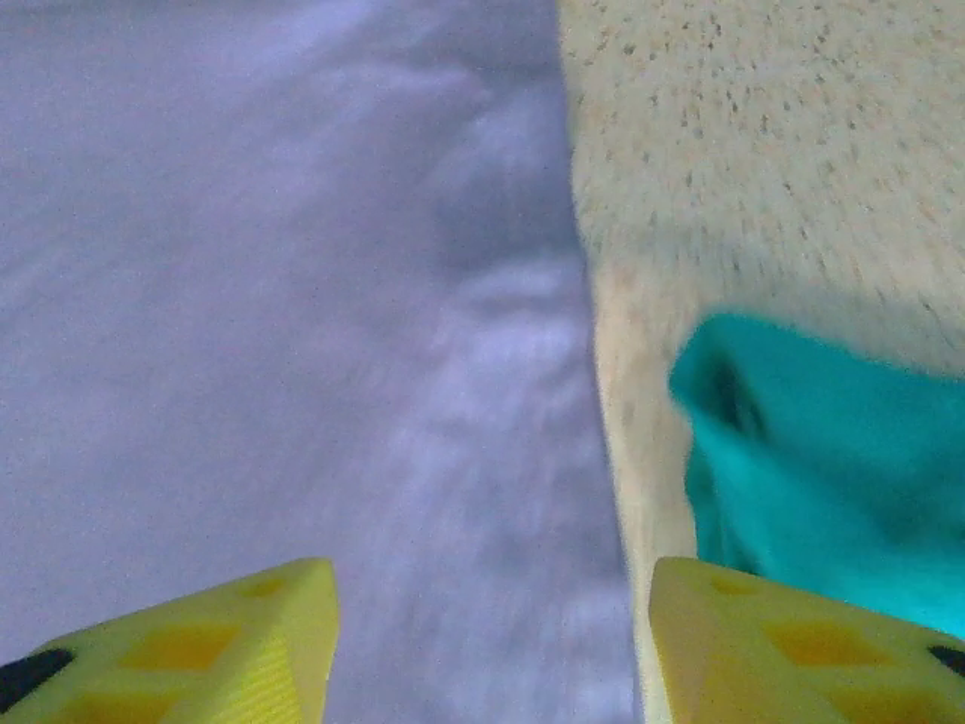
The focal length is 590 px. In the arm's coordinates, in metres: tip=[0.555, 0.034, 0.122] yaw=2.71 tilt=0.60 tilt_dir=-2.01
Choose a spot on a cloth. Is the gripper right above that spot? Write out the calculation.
Cloth: at (296, 317)
Where the gripper would land: (492, 517)
Gap right in the image: about -0.068 m
Gap up in the image: about 0.069 m
Image right, in the arm's axes = (cos(yaw), sin(yaw)) = (cos(2.71), sin(2.71)) = (-0.908, 0.418)
Image up, in the arm's axes = (-sin(yaw), cos(yaw)) = (-0.418, -0.908)
Move = gap right * image right + gap up * image up = -0.068 * (-0.908, 0.418) + 0.069 * (-0.418, -0.908) = (0.033, -0.091) m
Goal = tip + move = (0.555, 0.034) + (0.033, -0.091) = (0.588, -0.057) m
Length of the move = sqrt(0.033^2 + (-0.091)^2) = 0.097 m
Lined up (within 0.02 m)? 0.097 >= 0.02, so no
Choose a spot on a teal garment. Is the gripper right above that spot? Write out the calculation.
Teal garment: at (825, 466)
Where the gripper would land: (492, 517)
Gap right in the image: about 0.082 m
Gap up in the image: about 0.017 m
Image right, in the arm's axes = (cos(yaw), sin(yaw)) = (cos(2.71), sin(2.71)) = (-0.908, 0.418)
Image up, in the arm's axes = (-sin(yaw), cos(yaw)) = (-0.418, -0.908)
Move = gap right * image right + gap up * image up = 0.082 * (-0.908, 0.418) + 0.017 * (-0.418, -0.908) = (-0.082, 0.019) m
Goal = tip + move = (0.555, 0.034) + (-0.082, 0.019) = (0.473, 0.053) m
Length of the move = sqrt((-0.082)^2 + 0.019^2) = 0.084 m
Lined up (within 0.02 m)? 0.084 >= 0.02, so no
